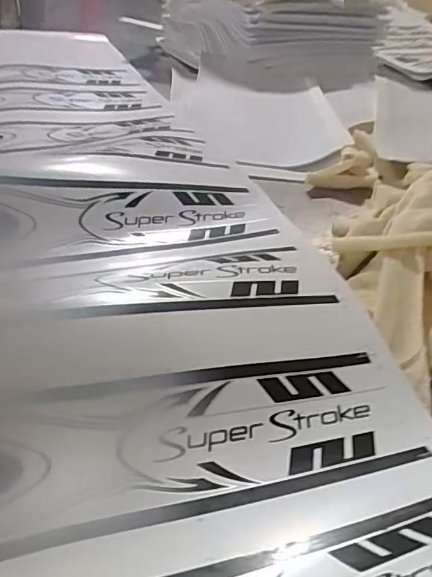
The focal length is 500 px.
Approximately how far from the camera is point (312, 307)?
0.358 meters

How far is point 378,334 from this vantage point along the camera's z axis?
0.347 m

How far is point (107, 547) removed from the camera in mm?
231

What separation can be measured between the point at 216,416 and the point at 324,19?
814 mm

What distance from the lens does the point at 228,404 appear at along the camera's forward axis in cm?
29.4

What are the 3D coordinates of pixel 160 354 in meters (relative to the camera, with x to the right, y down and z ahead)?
(-0.034, 0.041, 0.304)

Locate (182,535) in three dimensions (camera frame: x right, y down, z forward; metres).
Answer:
(-0.016, 0.121, 0.238)

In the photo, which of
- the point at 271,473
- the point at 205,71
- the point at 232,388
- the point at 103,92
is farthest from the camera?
the point at 205,71

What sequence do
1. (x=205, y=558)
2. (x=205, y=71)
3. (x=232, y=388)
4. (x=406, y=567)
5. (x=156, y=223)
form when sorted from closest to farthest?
1. (x=406, y=567)
2. (x=205, y=558)
3. (x=232, y=388)
4. (x=156, y=223)
5. (x=205, y=71)

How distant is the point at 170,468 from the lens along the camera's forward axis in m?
0.266

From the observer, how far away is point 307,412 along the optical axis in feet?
0.984

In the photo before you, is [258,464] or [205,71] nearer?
[258,464]

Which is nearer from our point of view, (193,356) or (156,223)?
(193,356)

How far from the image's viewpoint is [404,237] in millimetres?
391

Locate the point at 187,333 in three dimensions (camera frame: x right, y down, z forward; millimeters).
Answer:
(-18, 29, 317)

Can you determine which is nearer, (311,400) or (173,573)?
(173,573)

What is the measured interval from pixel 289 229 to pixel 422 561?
0.310m

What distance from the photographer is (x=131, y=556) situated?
0.227 m

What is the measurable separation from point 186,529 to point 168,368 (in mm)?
92

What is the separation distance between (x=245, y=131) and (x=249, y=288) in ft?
1.703

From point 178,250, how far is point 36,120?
344 mm

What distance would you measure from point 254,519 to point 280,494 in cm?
2.1

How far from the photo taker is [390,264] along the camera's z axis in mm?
387
